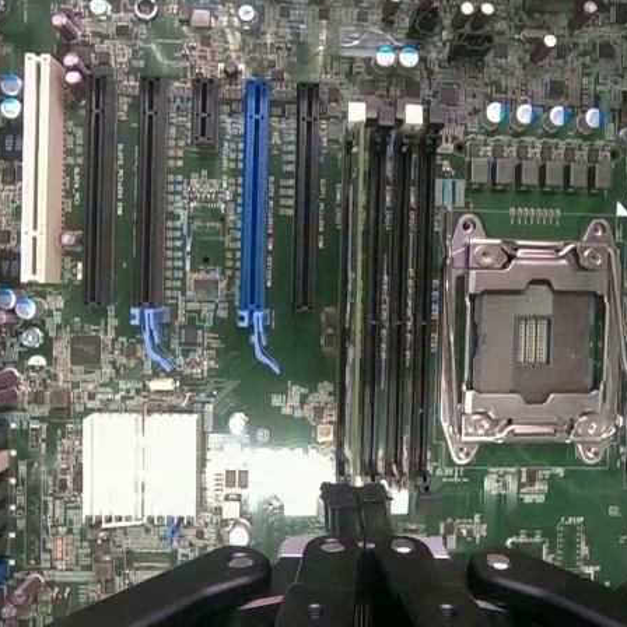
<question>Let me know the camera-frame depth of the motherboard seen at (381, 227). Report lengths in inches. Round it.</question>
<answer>9 inches</answer>
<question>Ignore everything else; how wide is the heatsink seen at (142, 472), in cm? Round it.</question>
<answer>4 centimetres</answer>
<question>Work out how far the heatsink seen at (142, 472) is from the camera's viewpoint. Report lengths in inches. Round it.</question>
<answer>8 inches</answer>
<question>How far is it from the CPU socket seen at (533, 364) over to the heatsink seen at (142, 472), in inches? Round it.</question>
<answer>6 inches</answer>
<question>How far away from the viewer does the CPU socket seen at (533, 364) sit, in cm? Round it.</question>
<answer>23 centimetres</answer>
